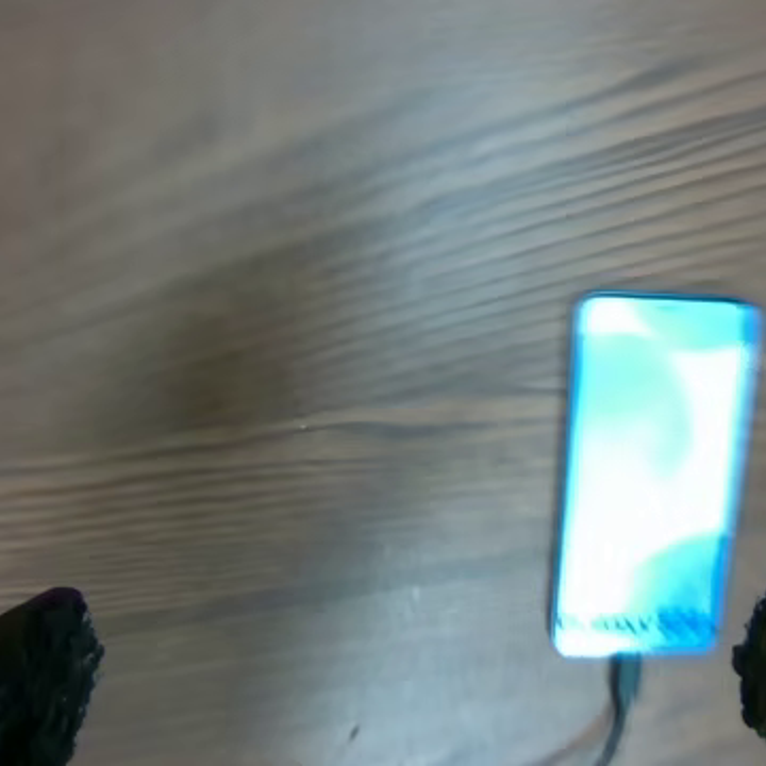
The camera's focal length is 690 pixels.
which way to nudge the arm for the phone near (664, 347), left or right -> Right
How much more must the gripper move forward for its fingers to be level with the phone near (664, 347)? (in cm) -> 19.1 cm
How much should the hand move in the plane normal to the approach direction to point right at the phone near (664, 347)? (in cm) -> Right 9.6 cm, then down 3.9 cm
